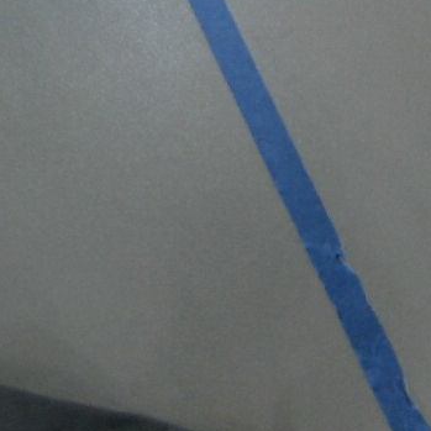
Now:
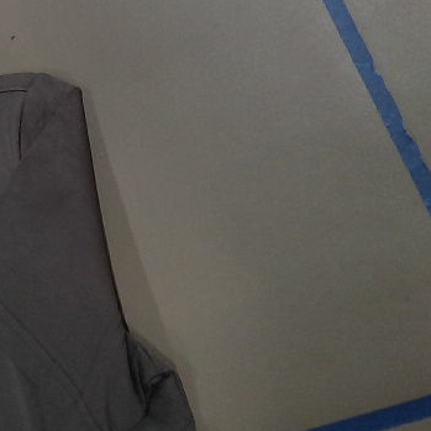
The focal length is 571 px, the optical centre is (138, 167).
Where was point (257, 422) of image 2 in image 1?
out of view
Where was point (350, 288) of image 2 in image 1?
out of view
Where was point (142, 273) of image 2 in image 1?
out of view
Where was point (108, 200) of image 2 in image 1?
out of view
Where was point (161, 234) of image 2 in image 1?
out of view
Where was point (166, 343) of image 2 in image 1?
out of view
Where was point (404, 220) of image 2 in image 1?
out of view
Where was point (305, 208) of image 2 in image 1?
out of view
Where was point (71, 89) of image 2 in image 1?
out of view
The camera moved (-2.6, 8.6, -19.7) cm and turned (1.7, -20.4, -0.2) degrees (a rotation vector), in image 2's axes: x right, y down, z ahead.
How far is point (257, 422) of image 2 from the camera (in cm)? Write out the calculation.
Match in image 1: out of view, so can't triangulate
Estimated depth ~ 32.1 cm
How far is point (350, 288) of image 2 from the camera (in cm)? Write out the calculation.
Match in image 1: out of view, so can't triangulate
Estimated depth ~ 31.5 cm
